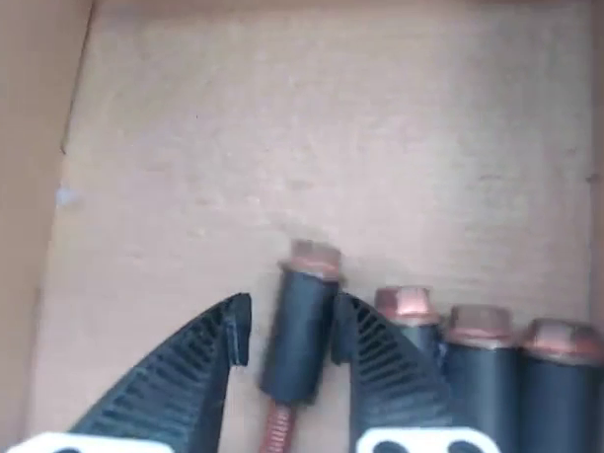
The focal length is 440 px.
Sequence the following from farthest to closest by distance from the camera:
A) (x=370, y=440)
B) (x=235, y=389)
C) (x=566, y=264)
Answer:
(x=235, y=389), (x=566, y=264), (x=370, y=440)

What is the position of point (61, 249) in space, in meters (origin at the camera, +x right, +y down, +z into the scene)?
(-0.099, 0.009, 0.188)

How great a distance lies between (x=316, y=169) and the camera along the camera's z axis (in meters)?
0.162

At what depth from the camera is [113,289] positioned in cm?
17.8

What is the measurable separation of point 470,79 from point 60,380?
18.9 cm

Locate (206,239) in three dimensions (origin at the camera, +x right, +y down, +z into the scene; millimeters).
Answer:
(-36, 5, 170)

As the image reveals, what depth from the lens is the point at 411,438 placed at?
0.076 m

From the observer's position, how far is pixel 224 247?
0.167 metres

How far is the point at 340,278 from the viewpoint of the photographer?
0.153 metres

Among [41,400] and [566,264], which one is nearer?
[566,264]

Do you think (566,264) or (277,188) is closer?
(566,264)

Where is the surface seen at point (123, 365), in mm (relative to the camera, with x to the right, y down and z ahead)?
(-67, 53, 172)

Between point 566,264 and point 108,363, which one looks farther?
point 108,363

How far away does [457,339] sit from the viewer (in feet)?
0.415

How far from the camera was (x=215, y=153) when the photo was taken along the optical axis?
0.175 m

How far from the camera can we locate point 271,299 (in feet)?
0.522

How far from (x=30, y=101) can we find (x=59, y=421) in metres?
0.124

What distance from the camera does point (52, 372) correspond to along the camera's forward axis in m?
0.179

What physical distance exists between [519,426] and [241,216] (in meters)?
0.111

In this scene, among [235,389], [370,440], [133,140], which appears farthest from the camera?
[133,140]

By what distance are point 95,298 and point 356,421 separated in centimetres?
13.4

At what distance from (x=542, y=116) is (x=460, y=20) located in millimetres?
44

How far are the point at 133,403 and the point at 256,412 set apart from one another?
0.076 metres
